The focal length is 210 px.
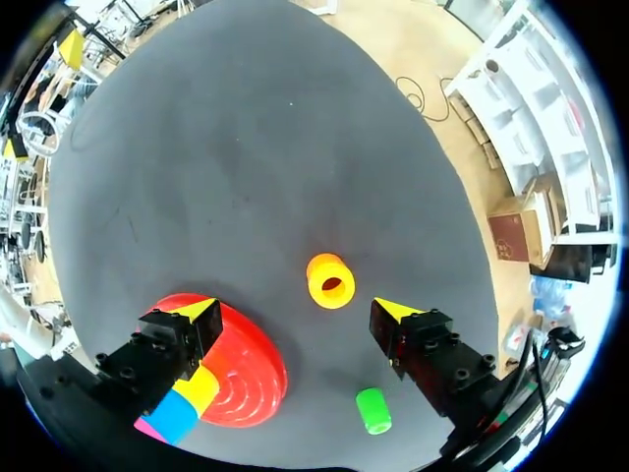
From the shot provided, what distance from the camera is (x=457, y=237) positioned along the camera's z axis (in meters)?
0.165

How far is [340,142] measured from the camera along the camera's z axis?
6.74 inches

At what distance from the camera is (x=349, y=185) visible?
17.0 centimetres

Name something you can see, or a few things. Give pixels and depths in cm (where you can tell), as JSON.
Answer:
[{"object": "orange cylinder", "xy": [332, 279], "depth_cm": 13.0}, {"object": "green cylinder", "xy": [372, 410]}]

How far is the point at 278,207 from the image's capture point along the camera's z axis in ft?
0.567

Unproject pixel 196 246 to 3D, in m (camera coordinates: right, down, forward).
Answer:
(-0.099, 0.015, 0.175)

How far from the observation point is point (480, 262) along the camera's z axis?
0.532 feet

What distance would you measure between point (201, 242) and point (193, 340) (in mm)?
120

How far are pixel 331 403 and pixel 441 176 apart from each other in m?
0.265

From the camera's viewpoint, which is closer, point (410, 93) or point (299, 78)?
point (299, 78)

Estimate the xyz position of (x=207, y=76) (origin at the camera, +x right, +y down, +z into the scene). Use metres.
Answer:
(-0.113, -0.184, 0.178)

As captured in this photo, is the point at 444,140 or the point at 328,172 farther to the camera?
the point at 444,140

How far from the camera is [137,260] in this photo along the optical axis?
17.7 centimetres

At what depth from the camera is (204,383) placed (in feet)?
0.440

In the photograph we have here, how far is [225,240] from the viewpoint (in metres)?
0.174

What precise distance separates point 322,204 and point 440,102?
1373mm

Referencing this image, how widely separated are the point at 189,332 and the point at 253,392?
0.138 metres
